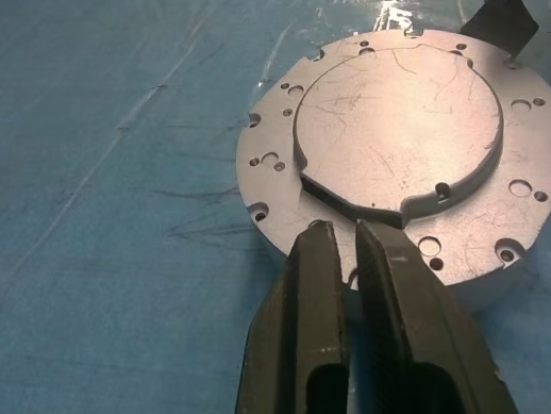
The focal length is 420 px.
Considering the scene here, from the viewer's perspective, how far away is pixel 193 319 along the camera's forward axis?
0.452 feet

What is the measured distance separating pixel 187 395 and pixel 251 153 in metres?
0.073

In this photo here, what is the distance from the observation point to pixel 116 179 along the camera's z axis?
18.9 centimetres

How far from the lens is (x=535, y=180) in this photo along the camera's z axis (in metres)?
0.105

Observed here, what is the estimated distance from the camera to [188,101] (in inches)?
8.64

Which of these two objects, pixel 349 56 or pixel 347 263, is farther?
pixel 349 56

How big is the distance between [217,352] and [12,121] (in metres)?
0.188

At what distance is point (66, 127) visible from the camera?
0.222 metres

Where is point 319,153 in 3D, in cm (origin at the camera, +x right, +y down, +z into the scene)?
(1.3, -1.5, 11.8)

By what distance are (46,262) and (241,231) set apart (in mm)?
77

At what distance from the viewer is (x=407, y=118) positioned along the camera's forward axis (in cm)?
12.0

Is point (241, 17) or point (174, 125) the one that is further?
point (241, 17)

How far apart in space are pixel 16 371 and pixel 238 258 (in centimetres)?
7.9

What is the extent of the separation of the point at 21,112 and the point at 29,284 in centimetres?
12.5

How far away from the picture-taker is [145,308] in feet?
0.472

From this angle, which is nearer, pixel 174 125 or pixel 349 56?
pixel 349 56

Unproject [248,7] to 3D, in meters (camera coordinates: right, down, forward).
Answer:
(-0.018, -0.136, 0.282)

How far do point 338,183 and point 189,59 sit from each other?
17.3 cm

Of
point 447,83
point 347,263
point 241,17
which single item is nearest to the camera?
point 347,263

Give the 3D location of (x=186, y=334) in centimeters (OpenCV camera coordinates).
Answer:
(-2.8, 4.0, 13.5)

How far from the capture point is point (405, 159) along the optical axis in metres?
0.112

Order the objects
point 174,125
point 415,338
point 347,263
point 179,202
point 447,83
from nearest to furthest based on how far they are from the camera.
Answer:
point 415,338 < point 347,263 < point 447,83 < point 179,202 < point 174,125

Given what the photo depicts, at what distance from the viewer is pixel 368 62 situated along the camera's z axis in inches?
5.37
